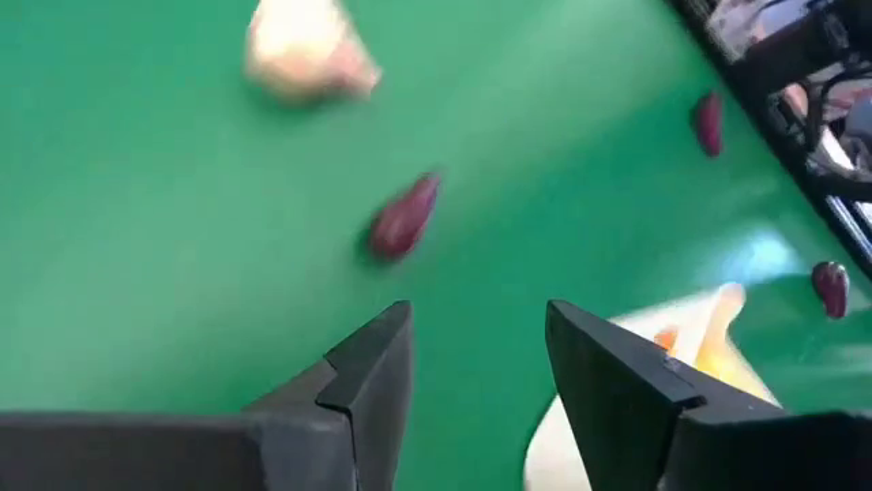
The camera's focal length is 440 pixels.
(1) From what you can see on screen, is the small purple vegetable up or down from the garlic bulb?
Options: up | down
Solution: down
(2) What lateral direction in this image must the garlic bulb travel to become aligned with the gripper?
Options: left | right
Solution: right
(3) Horizontally in the frame, is the hand to the right or left of the small purple vegetable?
Options: right | left
Solution: right
(4) Suppose the gripper extends 5 cm forward. Do the fingertips end up short of the point level with the small purple vegetable?
Options: Yes | No
Solution: Yes
